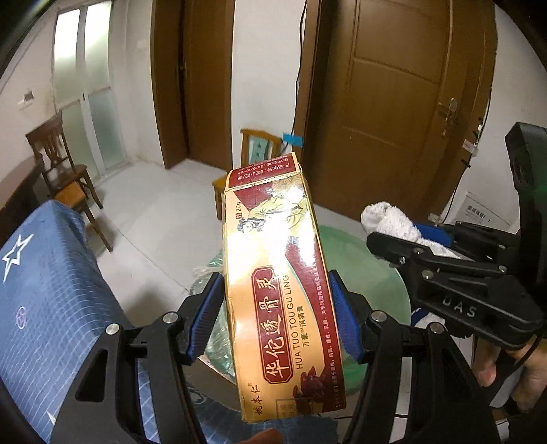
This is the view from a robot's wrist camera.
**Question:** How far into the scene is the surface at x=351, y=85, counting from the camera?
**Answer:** 93.7 centimetres

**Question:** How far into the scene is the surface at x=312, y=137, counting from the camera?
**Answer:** 121.3 centimetres

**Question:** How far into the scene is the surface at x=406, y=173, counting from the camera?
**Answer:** 106.0 centimetres

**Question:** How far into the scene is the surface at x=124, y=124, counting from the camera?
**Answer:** 161.1 centimetres

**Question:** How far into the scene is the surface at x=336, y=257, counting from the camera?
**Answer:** 28.6 centimetres

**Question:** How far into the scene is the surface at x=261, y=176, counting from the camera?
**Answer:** 14.4 centimetres

